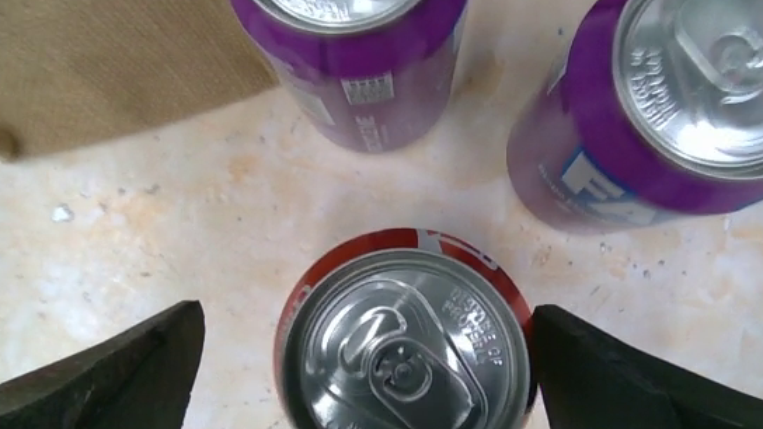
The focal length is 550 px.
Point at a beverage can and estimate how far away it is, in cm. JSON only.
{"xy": [406, 387], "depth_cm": 11.8}
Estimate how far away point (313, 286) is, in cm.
12.4
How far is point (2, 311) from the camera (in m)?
0.243
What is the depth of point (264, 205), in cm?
23.9
